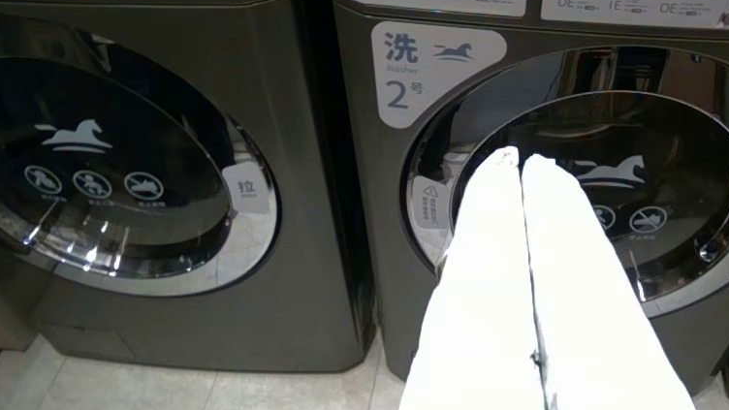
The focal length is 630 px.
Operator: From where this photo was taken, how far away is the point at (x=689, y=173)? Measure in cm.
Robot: 78.6 cm
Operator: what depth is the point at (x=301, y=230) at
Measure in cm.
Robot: 100.8 cm
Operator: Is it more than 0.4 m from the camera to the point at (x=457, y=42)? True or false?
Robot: True
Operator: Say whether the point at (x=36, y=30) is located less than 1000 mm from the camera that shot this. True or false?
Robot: True
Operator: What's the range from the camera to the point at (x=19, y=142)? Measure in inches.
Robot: 37.8 in
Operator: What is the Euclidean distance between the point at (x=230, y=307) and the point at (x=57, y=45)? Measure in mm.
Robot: 540 mm
